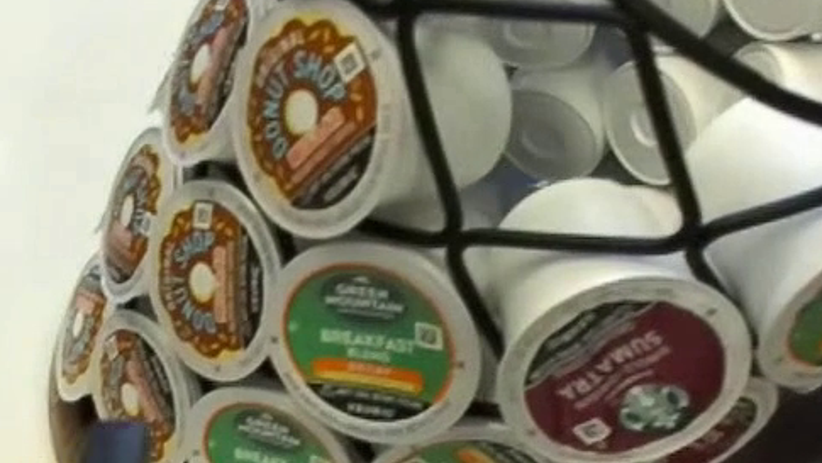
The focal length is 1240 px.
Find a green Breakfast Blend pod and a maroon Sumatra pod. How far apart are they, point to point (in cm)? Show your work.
Green Breakfast Blend pod: pixel (377, 343), depth ≈ 27.5 cm
Maroon Sumatra pod: pixel (627, 384), depth ≈ 25.1 cm
Offset across the image ≈ 4.9 cm
Depth offset = 27.5 − 25.1 = 2.4 cm
Total distance = √(offset across the image² + depth offset²) = √(4.9² + 2.4²) = 5.5 cm
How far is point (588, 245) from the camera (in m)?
0.24
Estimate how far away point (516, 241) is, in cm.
24.9
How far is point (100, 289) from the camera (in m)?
0.39
